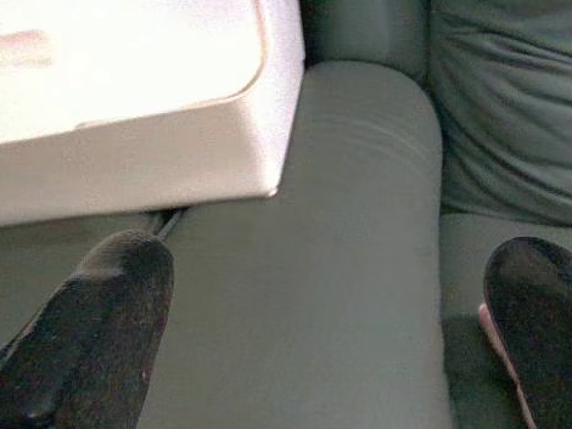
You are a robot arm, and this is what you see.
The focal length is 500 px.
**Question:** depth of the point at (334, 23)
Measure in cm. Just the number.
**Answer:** 64.6

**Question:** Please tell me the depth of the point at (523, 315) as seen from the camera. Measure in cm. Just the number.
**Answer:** 8.6

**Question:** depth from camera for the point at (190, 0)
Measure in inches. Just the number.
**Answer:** 10.0

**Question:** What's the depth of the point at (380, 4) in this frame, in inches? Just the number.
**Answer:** 24.4

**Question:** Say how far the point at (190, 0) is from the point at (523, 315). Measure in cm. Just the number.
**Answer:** 22.9

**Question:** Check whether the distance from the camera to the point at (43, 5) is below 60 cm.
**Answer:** Yes.

